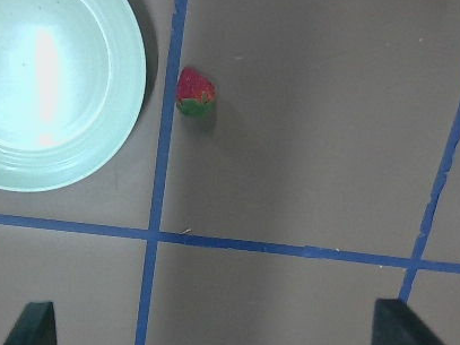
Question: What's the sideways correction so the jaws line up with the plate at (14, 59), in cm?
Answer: 14.4 cm left

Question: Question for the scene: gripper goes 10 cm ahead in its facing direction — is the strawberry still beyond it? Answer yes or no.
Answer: Yes

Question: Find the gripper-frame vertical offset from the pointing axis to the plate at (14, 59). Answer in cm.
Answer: 8.0 cm up

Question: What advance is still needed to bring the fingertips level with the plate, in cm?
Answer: Approx. 27.2 cm

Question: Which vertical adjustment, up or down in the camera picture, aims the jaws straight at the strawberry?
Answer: Up

